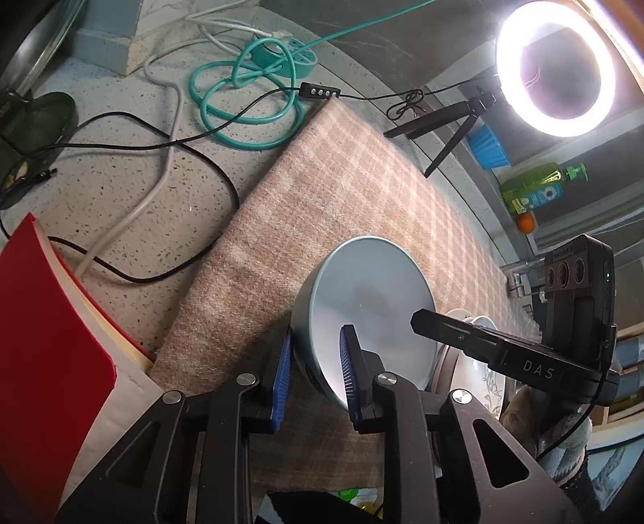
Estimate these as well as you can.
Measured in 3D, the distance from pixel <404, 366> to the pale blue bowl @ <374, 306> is 1.9 inches.
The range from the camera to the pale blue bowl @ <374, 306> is 6.9 inches.
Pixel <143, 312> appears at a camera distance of 5.4 inches.
